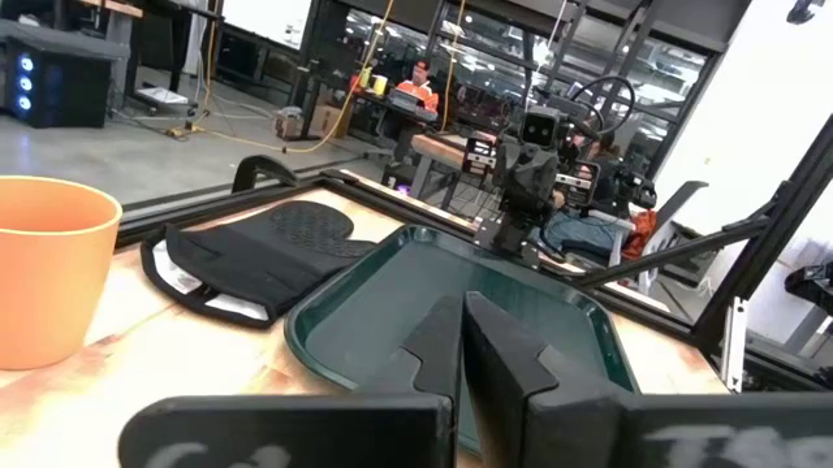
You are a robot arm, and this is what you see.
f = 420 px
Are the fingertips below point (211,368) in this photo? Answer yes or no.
No.
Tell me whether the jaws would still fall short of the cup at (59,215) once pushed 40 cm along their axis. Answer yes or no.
No
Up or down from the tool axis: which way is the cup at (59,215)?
It's down in the gripper's frame.
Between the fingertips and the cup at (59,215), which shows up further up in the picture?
The cup at (59,215) is further up in the picture.
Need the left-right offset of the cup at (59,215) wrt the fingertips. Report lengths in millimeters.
I'd say 246 mm left.
